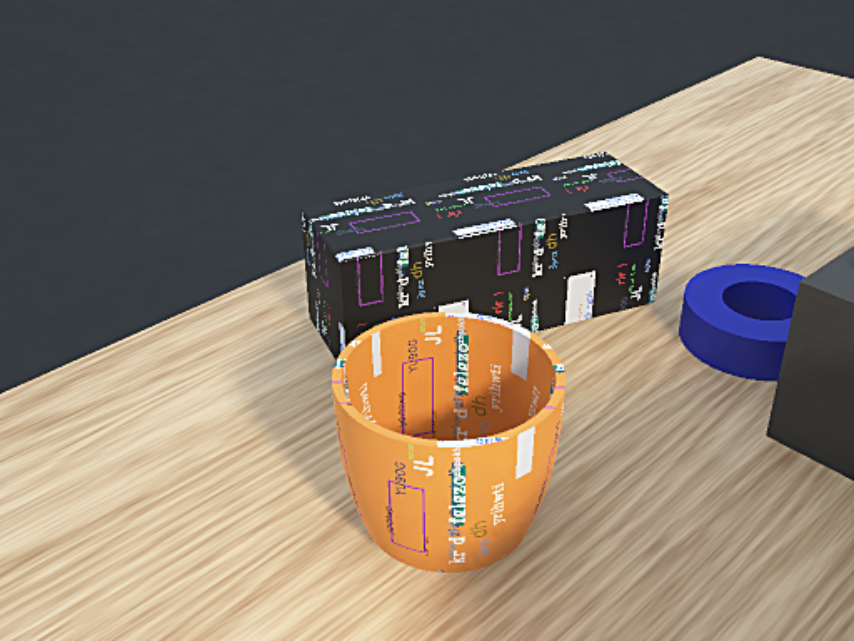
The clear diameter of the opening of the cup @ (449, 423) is 2.6 inches.
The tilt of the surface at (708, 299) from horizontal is 0°.
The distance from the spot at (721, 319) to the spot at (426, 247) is 4.9 inches.
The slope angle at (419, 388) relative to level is 84°.
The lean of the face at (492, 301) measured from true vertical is 0°.
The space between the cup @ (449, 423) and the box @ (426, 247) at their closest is 2.0 inches.
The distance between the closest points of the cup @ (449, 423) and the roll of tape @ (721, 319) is 4.1 inches.
